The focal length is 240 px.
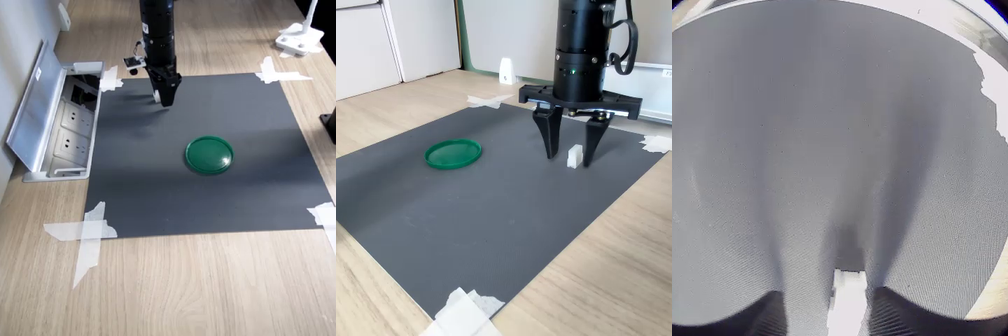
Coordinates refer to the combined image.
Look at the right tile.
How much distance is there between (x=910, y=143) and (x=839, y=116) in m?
0.03

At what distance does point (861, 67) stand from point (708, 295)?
13.0 centimetres

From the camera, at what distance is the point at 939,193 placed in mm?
80

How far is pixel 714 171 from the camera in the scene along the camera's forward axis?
3.22 inches

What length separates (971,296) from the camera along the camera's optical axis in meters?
0.08

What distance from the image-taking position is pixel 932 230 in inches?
3.17

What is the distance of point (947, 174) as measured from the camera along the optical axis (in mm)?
80

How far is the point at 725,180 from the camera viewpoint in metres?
0.08

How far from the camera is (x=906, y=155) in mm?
81

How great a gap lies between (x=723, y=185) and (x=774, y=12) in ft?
0.28

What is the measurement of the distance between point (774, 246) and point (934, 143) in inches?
2.78

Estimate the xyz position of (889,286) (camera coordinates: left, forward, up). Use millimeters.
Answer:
(-20, 81, -47)

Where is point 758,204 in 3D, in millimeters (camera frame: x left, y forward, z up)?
(30, 81, -13)

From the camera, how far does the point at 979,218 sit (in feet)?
0.26
